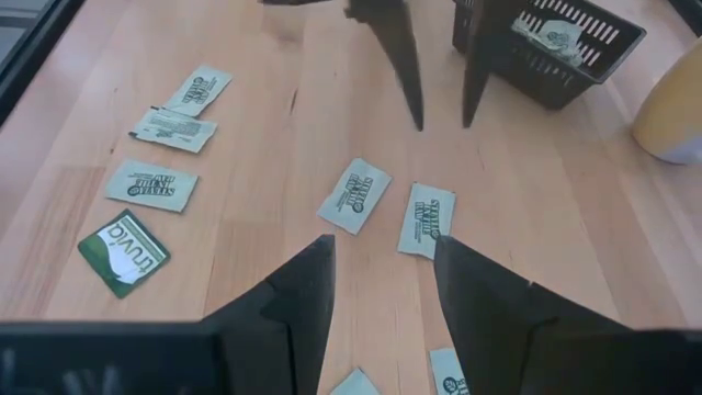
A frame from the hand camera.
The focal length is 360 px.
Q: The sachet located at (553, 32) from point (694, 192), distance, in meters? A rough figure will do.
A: Measured in 3D, the distance from the sachet located at (553, 32) to point (694, 192) is 0.20 meters.
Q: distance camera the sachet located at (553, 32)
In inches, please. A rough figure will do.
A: The sachet located at (553, 32) is at a depth of 14 inches.
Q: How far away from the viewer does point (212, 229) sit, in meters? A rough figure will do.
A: From the viewpoint of this photo, point (212, 229) is 0.25 meters away.
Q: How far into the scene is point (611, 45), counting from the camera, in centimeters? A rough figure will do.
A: The distance between the lens and point (611, 45) is 35 centimeters.
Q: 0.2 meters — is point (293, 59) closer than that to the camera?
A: no
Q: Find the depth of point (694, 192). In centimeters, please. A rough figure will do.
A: Point (694, 192) sits 31 centimeters from the camera.
